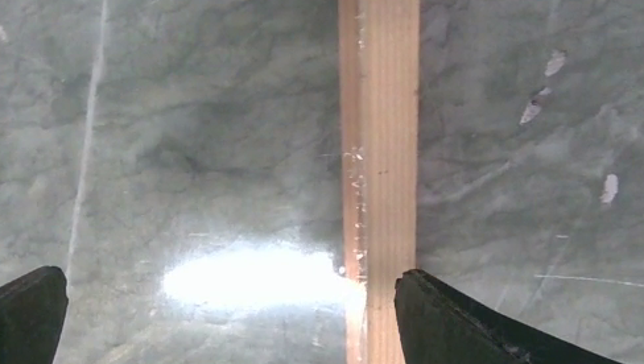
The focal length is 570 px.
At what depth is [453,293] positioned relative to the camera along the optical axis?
123 millimetres

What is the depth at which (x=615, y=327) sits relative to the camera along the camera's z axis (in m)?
0.18

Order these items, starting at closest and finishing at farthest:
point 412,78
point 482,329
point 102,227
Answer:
1. point 482,329
2. point 412,78
3. point 102,227

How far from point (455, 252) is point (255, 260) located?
63mm

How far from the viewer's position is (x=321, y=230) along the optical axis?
7.13 inches

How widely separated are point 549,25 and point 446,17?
26 millimetres

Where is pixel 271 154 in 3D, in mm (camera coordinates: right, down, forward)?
(-16, -8, 176)

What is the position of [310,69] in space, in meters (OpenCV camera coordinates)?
(-0.004, -0.033, 0.169)

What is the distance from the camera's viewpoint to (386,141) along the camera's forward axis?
165 millimetres

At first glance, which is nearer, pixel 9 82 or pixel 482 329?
pixel 482 329

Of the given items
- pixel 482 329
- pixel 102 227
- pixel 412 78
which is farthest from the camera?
pixel 102 227

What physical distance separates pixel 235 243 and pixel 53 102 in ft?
0.24

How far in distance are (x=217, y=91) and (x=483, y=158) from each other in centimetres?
8.0

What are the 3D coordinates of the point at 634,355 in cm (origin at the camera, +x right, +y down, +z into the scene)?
(9.4, 5.3, 18.3)

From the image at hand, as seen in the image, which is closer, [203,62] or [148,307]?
[203,62]

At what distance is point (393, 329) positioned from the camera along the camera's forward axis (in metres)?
0.18

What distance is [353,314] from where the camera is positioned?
0.607ft

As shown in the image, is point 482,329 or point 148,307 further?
point 148,307

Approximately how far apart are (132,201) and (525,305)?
12.9 centimetres

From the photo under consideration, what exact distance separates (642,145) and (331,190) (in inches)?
3.36

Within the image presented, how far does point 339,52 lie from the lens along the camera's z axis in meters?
0.17

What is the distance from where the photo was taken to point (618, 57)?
162 mm

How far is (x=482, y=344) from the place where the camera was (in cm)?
9.6
